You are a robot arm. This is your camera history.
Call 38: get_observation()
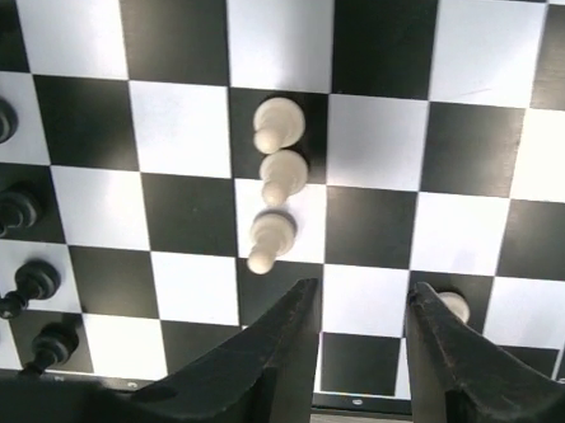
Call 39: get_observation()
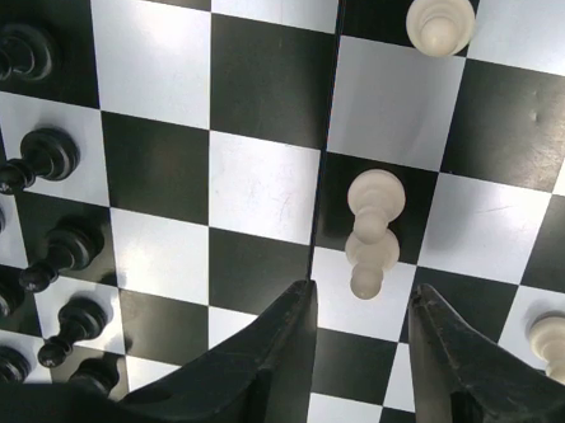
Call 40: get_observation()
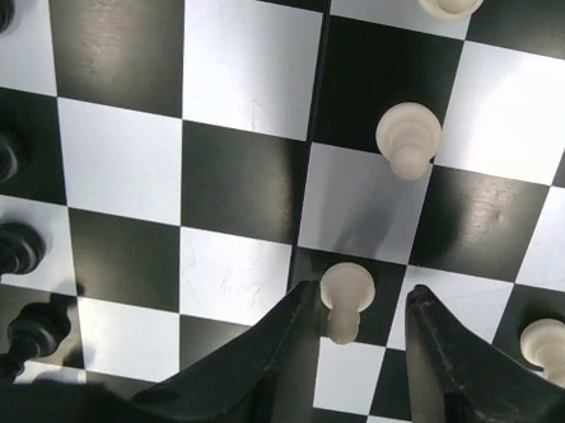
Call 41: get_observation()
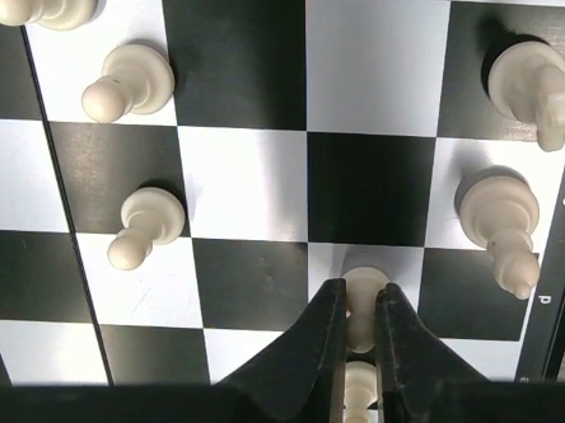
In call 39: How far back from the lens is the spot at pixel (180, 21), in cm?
14.6

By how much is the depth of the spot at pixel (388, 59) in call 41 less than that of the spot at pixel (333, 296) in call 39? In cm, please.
5.1

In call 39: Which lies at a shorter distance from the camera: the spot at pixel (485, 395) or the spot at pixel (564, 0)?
spot at pixel (485, 395)

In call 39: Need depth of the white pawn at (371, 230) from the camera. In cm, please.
14.9

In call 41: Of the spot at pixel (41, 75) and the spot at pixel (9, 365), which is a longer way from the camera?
spot at pixel (9, 365)

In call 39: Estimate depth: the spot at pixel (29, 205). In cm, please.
18.7

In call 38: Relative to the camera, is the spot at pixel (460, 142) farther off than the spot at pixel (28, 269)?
no

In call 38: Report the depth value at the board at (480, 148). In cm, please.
17.4

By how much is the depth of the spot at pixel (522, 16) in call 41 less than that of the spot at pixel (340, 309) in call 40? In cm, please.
3.4

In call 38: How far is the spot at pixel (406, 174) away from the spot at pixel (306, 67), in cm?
4.8

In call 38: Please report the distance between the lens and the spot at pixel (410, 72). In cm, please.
16.8

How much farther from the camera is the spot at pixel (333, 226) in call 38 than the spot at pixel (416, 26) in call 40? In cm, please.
7.2

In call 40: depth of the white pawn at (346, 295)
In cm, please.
15.1

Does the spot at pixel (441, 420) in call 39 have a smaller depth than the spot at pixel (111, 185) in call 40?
yes

